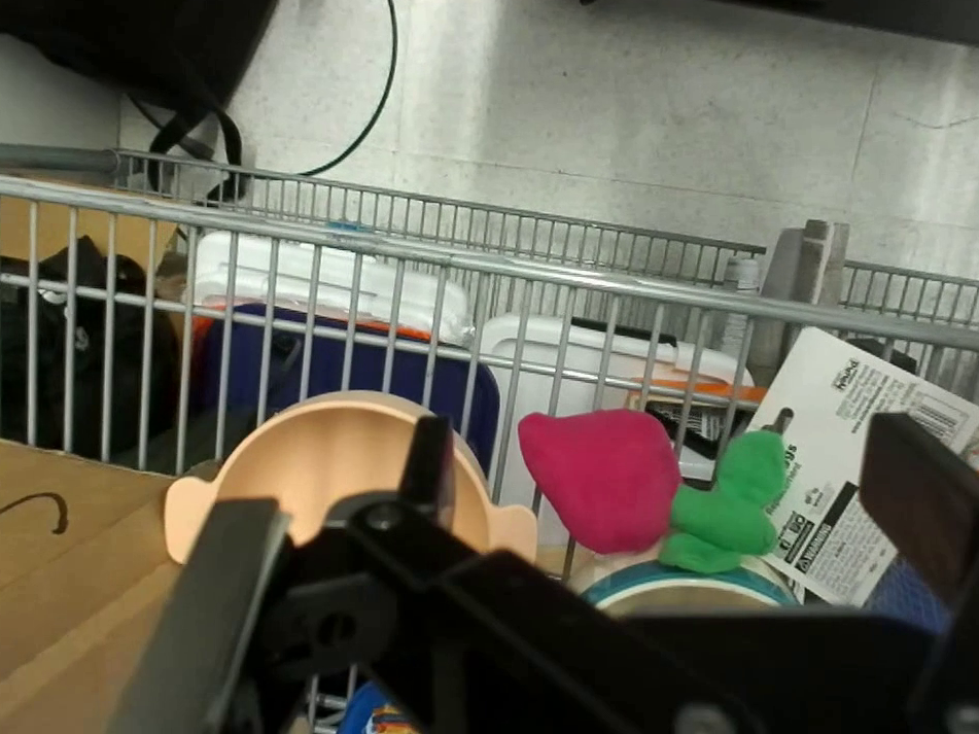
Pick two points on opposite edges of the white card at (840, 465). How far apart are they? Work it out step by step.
True size: about 10.0 cm
Edge pixels: (781, 572), (897, 366)
Size in the image = sqrt((897 - 781)^2 + (572 - 366)^2) = 236 px
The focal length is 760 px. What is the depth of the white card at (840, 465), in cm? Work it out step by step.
Distance from the camera = focal length * true size / size in the image = 760 * 10.0 / 236 = 32.2 cm
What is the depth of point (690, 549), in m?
0.31
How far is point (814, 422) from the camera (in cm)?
32.4
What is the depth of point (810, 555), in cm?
32.4
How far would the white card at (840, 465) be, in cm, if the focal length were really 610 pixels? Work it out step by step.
Distance from the camera = focal length * true size / size in the image = 610 * 10.0 / 236 = 25.8 cm
